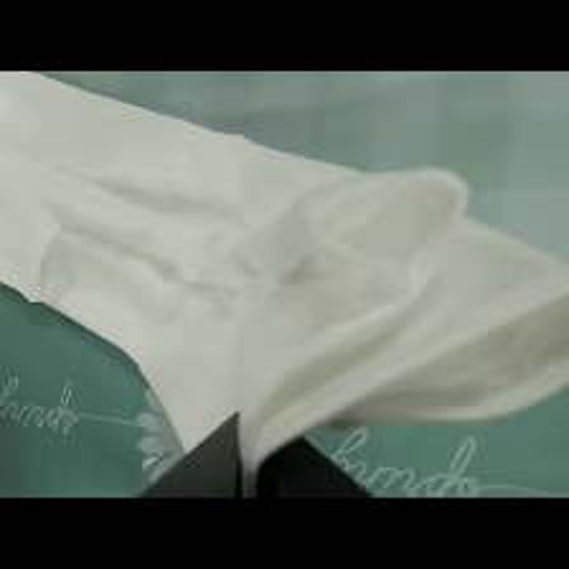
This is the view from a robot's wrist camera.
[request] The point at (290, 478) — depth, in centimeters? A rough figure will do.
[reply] 14 centimeters
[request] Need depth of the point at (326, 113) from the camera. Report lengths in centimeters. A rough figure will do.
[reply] 38 centimeters
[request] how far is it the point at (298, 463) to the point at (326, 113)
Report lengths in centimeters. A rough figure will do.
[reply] 29 centimeters
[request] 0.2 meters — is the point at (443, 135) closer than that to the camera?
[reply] no
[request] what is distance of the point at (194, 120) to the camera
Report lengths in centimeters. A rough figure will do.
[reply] 43 centimeters
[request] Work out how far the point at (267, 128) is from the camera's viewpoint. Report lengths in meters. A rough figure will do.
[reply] 0.40 meters
